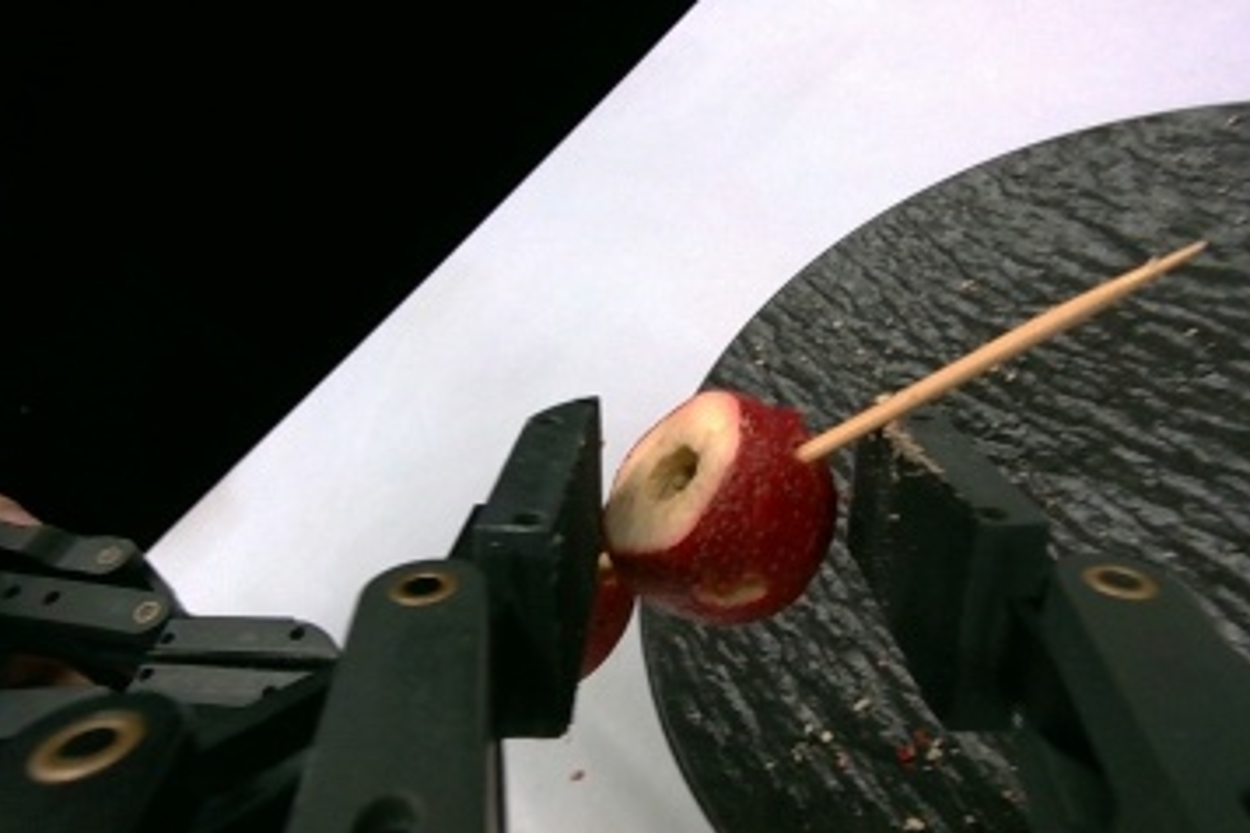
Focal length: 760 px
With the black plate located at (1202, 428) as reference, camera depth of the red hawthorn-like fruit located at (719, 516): closer.
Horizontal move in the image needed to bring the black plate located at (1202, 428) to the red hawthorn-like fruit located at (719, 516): left.
